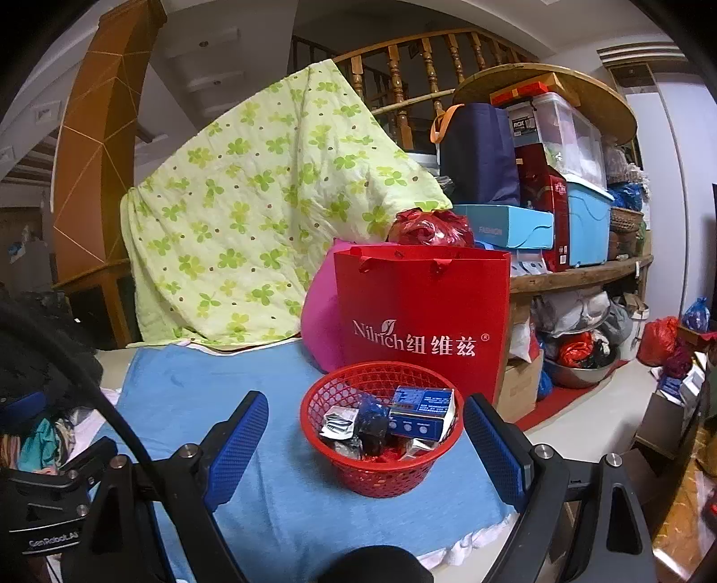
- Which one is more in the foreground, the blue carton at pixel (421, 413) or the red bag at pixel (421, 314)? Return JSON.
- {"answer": "blue carton"}
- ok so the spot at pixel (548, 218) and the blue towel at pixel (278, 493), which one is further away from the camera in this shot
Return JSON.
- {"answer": "spot at pixel (548, 218)"}
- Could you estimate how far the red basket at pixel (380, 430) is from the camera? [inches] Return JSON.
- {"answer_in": 13.9}
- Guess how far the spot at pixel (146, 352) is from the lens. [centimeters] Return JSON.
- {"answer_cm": 74.7}
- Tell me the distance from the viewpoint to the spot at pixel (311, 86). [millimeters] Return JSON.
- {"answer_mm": 965}
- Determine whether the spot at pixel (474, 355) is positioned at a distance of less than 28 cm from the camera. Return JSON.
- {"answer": false}
